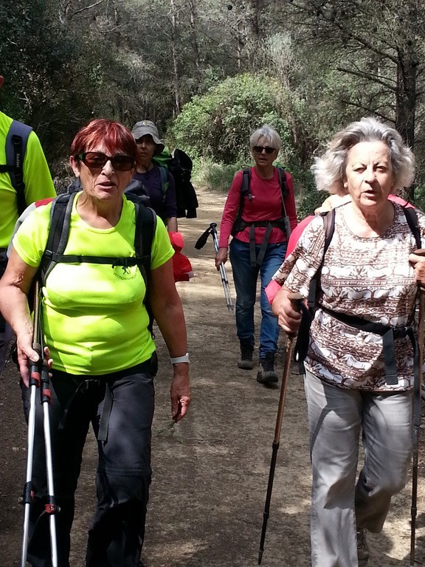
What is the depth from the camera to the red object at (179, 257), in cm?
491.8
